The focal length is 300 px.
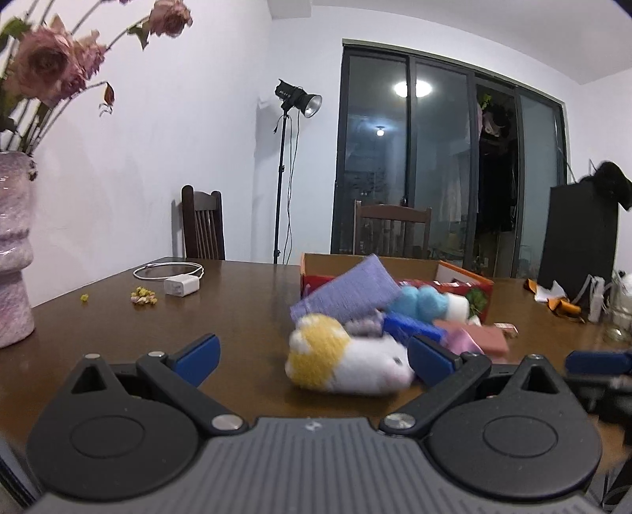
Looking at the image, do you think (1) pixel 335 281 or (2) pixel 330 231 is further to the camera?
(2) pixel 330 231

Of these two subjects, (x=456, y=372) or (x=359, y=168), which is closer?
(x=456, y=372)

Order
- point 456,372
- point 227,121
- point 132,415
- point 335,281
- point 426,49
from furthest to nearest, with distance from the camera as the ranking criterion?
point 426,49
point 227,121
point 335,281
point 456,372
point 132,415

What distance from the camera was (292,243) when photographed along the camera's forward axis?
214.9 cm

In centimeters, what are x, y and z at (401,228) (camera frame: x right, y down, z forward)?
(52.3, -21.6, 172.2)

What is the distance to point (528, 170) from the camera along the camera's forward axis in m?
2.08

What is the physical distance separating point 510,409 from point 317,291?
1.127 ft

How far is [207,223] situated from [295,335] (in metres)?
1.04

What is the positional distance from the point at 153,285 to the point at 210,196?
71.9cm

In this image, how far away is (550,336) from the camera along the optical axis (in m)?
0.38

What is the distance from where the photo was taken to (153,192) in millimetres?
767

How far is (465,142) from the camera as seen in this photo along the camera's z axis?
211.7 centimetres

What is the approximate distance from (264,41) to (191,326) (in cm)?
220.9

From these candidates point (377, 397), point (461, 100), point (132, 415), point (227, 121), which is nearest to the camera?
point (132, 415)

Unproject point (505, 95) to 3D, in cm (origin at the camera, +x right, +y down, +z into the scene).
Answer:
(181.9, -161.5, 203.3)

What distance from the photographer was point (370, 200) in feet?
7.36

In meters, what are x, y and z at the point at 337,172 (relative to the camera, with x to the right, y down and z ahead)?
(0.170, -0.687, 2.136)

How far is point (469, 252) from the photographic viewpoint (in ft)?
7.33

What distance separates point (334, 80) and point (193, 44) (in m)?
1.43

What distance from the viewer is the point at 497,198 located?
90.94 inches

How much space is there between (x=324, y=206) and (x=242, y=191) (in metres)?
0.61

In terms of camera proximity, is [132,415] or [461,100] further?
[461,100]

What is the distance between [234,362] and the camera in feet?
0.98
